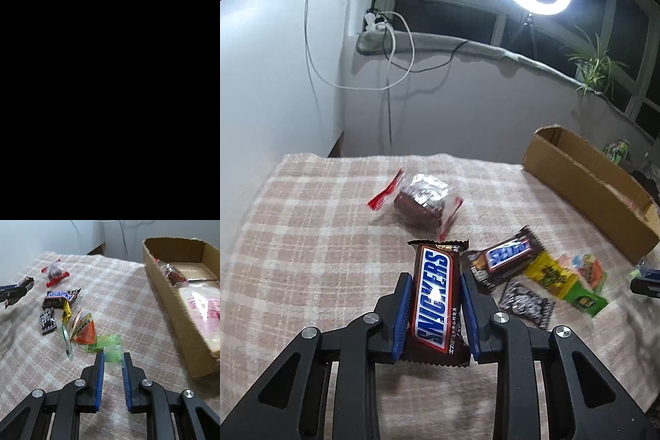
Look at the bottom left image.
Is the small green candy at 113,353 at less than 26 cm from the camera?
Yes
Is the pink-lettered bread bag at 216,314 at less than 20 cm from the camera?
Yes
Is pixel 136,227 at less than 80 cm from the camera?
Yes
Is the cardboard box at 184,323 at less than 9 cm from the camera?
No
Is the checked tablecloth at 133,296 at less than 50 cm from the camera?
Yes
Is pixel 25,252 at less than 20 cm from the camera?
No
